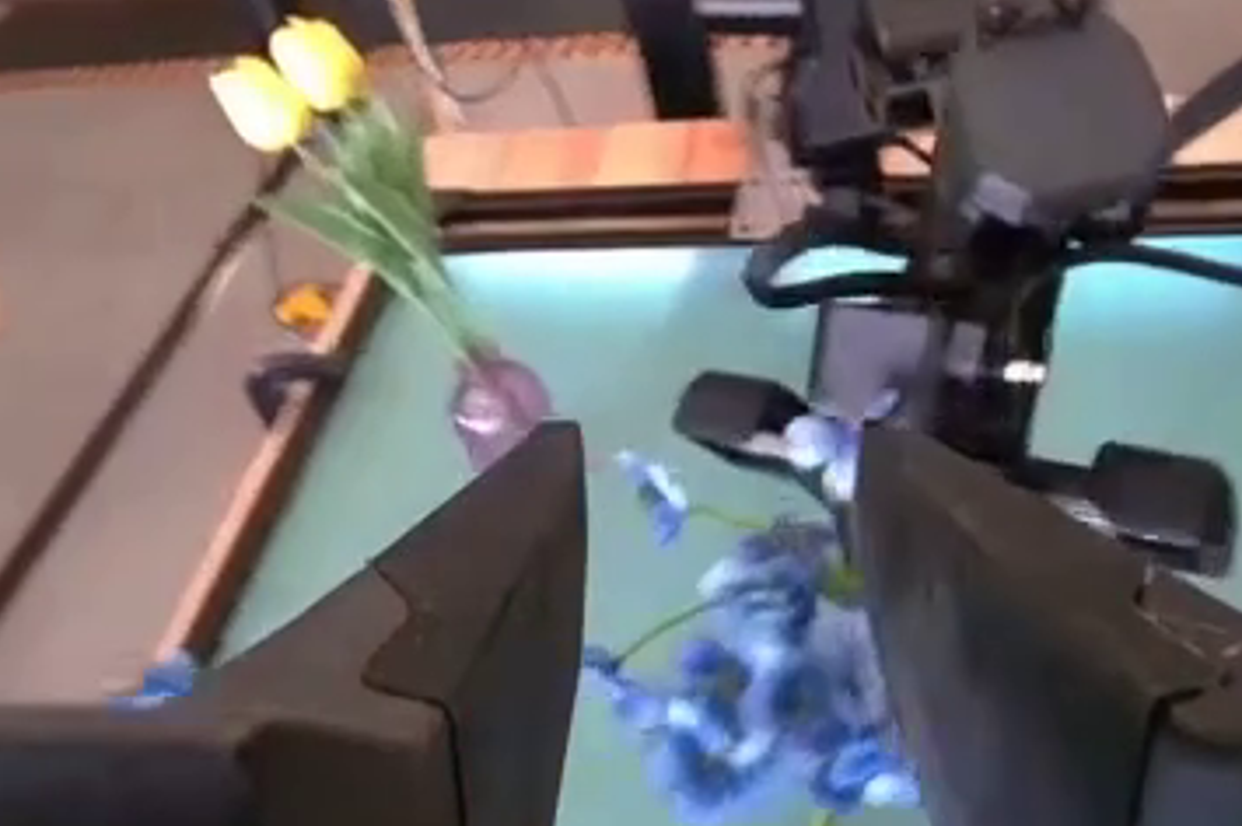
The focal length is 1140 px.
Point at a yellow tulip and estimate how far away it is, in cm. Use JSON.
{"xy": [320, 64], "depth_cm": 57.8}
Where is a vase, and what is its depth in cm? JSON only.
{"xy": [498, 404], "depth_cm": 67.7}
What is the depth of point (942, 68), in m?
0.41
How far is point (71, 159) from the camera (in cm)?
298.4
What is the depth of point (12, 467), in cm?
217.2
